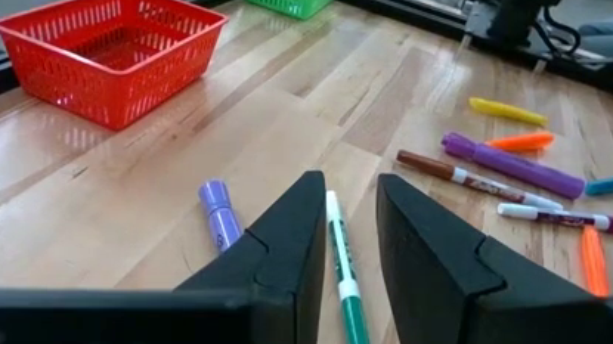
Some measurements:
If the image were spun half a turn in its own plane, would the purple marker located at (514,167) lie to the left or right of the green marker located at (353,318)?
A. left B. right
A. left
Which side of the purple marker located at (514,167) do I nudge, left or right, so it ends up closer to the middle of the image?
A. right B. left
A. right
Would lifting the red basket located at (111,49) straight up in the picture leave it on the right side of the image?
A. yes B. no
B. no
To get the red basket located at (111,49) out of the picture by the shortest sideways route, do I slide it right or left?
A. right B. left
B. left
